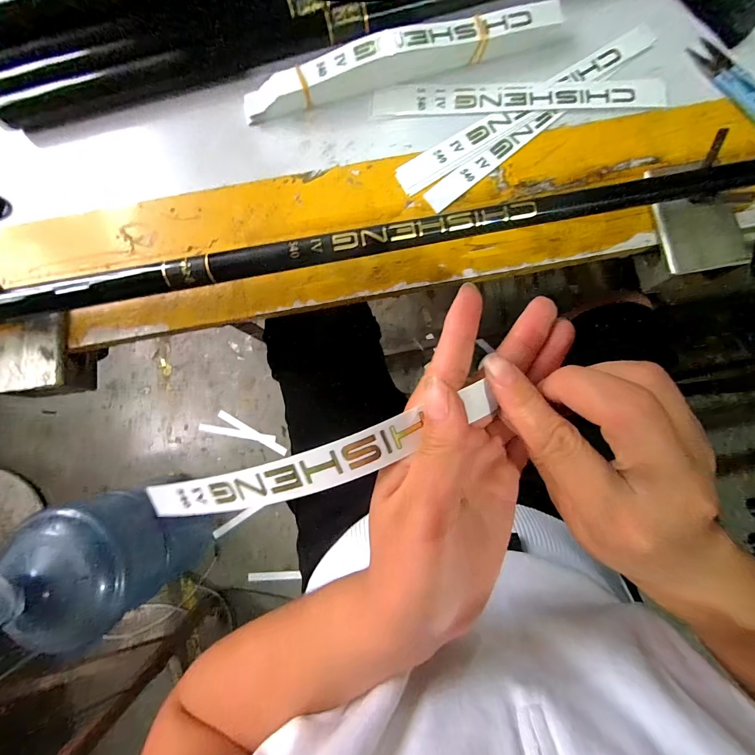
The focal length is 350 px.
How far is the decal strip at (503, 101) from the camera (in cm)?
28.3
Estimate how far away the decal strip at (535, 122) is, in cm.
28.0
